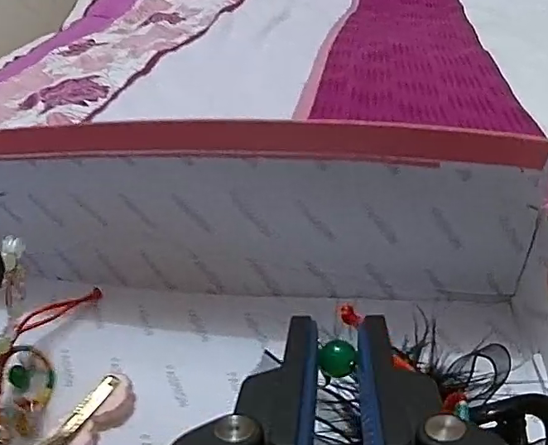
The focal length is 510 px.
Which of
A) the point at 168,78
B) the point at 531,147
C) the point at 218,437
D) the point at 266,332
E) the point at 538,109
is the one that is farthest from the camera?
the point at 168,78

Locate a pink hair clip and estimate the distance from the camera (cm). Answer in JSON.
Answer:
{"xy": [84, 416], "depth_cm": 17.1}

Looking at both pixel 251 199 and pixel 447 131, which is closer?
pixel 447 131

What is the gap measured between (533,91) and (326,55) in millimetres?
230

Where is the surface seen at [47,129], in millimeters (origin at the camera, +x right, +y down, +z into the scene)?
(-98, -39, 201)

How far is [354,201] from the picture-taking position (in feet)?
0.62

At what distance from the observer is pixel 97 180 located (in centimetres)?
21.2

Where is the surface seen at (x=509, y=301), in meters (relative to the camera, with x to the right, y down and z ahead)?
(0.103, 0.036, 0.204)

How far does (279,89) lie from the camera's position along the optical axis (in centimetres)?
44.9

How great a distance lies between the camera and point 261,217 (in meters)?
0.21

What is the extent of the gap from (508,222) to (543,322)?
4.2 cm

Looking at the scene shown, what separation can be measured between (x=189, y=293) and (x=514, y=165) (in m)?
0.15

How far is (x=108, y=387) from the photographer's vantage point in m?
0.18

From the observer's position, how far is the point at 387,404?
8.8 cm

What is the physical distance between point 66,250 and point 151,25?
2.082ft

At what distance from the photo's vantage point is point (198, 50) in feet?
1.98

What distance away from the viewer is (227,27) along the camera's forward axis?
684 millimetres

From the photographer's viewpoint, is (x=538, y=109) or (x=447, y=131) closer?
(x=447, y=131)
